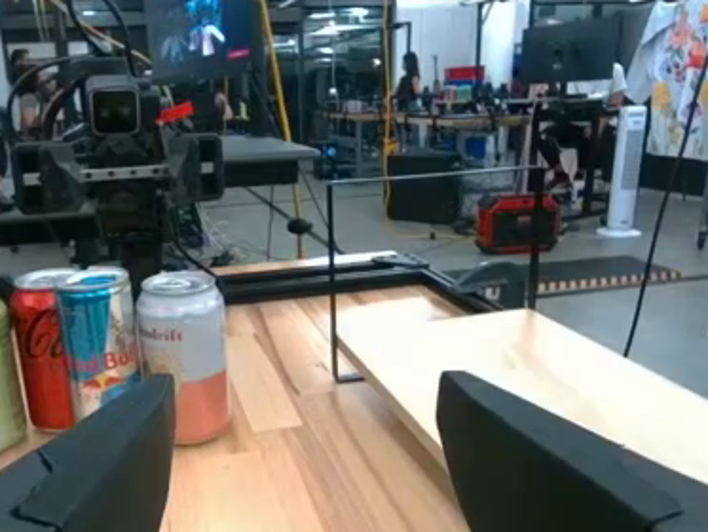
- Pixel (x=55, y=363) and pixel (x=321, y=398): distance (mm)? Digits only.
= 222
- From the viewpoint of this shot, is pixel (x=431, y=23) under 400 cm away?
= no
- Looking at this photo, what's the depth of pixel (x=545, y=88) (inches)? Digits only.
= 185.1
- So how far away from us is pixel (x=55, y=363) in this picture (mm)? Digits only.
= 436
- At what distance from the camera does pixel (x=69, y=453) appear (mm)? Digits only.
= 68
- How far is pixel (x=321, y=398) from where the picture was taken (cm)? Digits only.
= 53.2
